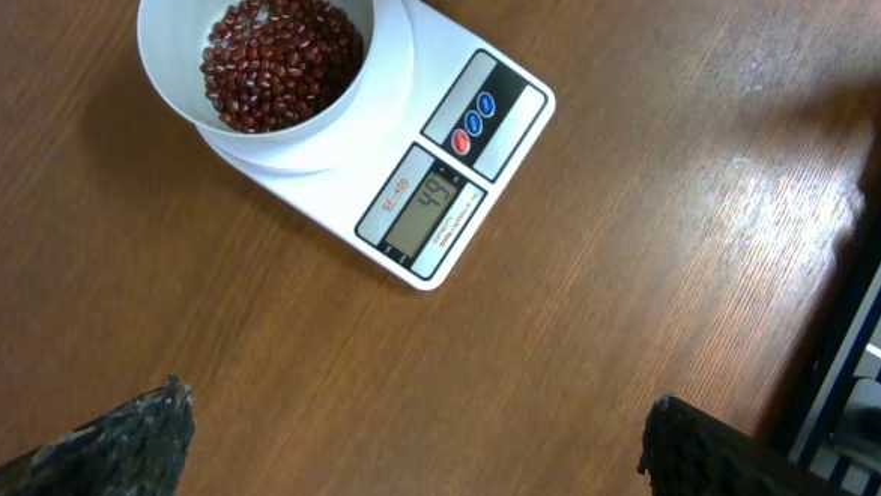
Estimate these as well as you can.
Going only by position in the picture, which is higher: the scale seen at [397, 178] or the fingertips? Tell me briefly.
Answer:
In the picture, the scale seen at [397, 178] appears higher than the fingertips.
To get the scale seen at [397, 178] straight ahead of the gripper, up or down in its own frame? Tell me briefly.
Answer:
Move the gripper down.
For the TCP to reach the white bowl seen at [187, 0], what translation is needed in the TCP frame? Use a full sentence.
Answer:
Head 13.0 cm to the left, 7.7 cm up and 22.4 cm forward.
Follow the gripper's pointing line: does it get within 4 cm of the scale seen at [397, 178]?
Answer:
yes
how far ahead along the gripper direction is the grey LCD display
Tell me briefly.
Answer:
About 21.3 cm along the axis.
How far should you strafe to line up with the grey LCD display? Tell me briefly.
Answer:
0.5 cm to the right, more or less.
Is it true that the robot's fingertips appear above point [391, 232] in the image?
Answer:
No.
